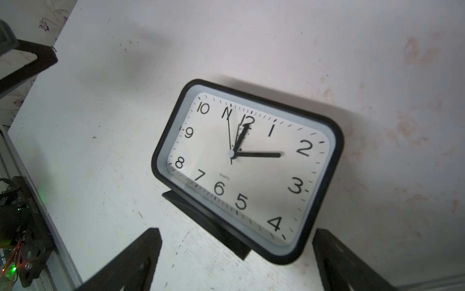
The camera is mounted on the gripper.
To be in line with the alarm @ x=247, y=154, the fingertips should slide 1.0 centimeters to the right.
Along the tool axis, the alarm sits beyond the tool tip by 5.2 centimeters.
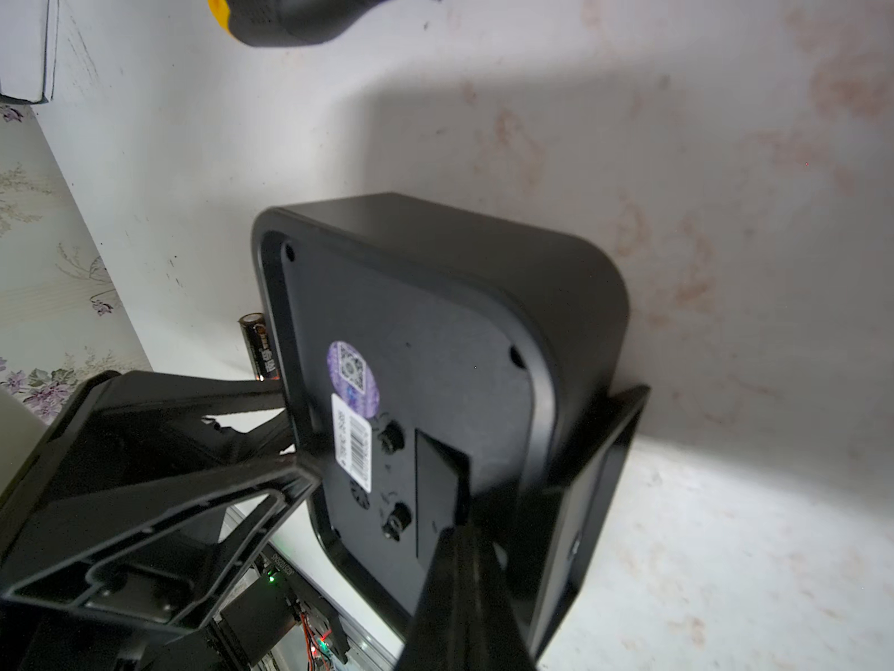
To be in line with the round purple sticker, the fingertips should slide 3.1 centimeters to the left.
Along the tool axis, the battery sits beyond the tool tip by 12.4 centimeters.
